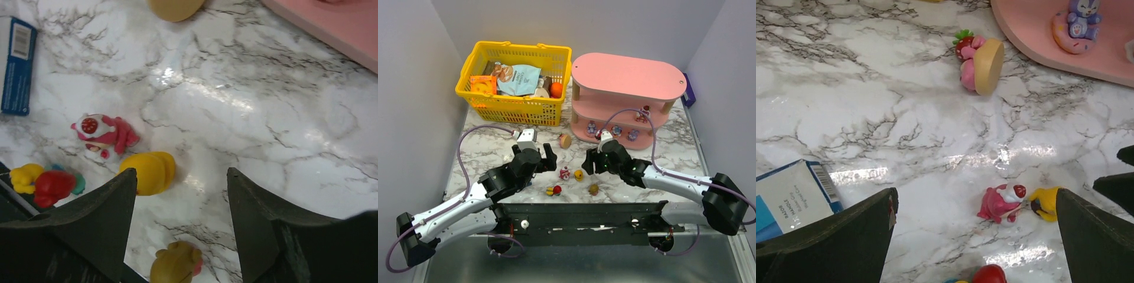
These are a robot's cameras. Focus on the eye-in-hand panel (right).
Between the flat blue box at column 790, row 201 and the pink toy at column 1001, row 202, the end effector is closest to the pink toy.
